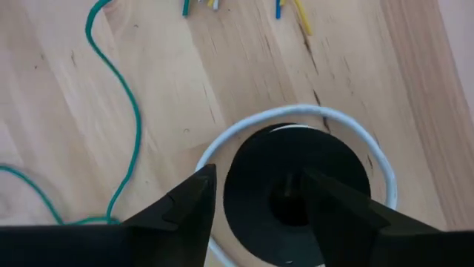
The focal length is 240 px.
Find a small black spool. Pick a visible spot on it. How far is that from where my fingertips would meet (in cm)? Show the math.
Where the fingertips would meet: at (261, 175), depth ≈ 10.9 cm
Small black spool: at (264, 201), depth ≈ 11.8 cm
Ahead = object depth - fingertip depth = 11.8 - 10.9 = 0.9 cm
Right of the fingertips ≈ 0.2 cm
Down from the fingertips ≈ 1.4 cm
Total distance = sqrt(ahead^2 + right^2 + down^2) = sqrt(0.9^2 + 0.2^2 + 1.4^2) = 1.7 cm
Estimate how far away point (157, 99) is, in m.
0.142
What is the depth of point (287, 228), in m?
0.118
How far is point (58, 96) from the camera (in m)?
0.145
